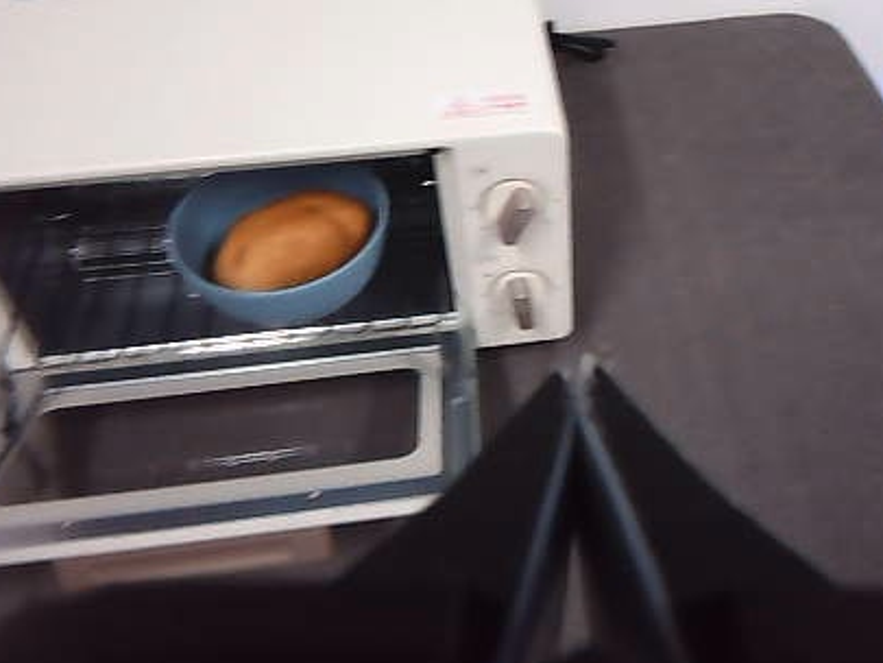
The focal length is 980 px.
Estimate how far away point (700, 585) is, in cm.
7.9
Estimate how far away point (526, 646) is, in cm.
8.7
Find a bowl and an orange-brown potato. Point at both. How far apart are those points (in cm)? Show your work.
Bowl: pixel (354, 280), depth ≈ 58.7 cm
Orange-brown potato: pixel (288, 240), depth ≈ 57.1 cm
Offset in the image plane ≈ 4.2 cm
Depth offset = 58.7 - 57.1 = 1.6 cm
Total distance = √(offset in the image plane² + depth offset²) = √(4.2² + 1.6²) = 4.5 cm
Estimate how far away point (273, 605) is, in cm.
5.6
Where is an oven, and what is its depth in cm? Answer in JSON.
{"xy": [243, 35], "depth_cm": 59.1}
